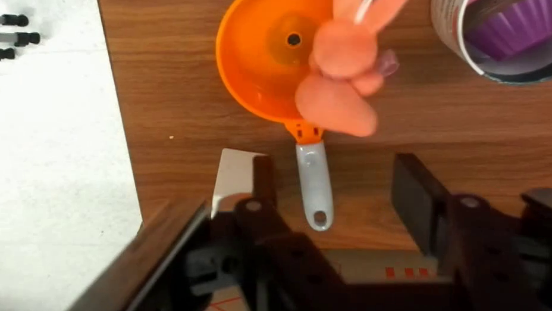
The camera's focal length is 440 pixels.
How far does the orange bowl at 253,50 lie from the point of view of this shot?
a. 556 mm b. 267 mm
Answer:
b
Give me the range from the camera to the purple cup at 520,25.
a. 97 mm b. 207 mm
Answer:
b
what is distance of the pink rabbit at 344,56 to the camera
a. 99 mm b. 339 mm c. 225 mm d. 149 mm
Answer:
c
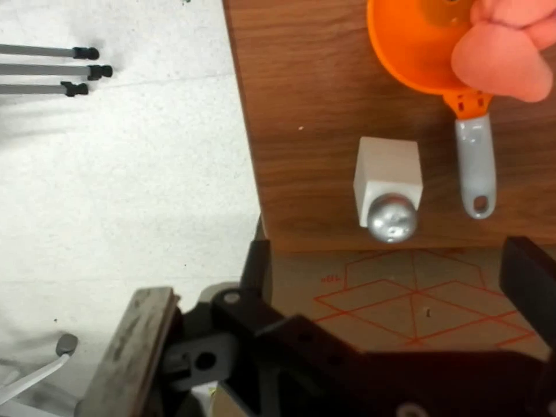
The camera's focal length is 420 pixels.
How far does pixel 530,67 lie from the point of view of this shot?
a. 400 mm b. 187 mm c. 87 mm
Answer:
b
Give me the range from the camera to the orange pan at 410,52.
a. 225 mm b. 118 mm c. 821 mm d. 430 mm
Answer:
a
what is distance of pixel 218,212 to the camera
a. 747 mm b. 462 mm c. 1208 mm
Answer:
c
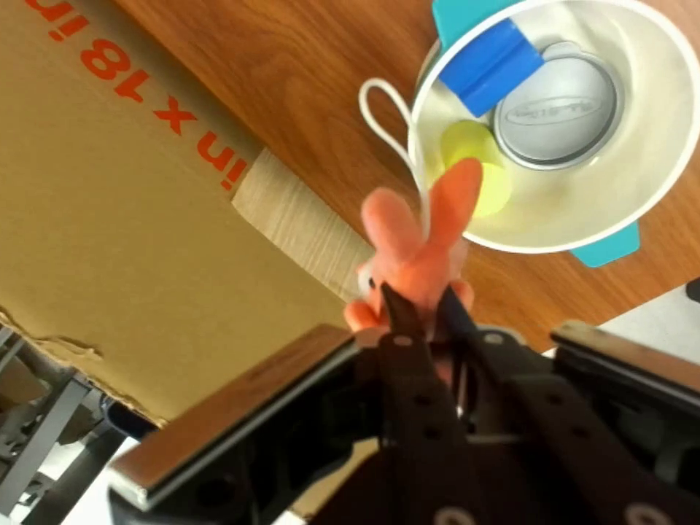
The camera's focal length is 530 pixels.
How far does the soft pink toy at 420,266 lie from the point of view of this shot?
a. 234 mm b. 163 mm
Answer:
b
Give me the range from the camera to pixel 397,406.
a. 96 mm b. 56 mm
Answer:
a
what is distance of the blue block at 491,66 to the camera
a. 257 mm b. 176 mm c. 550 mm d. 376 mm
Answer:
a
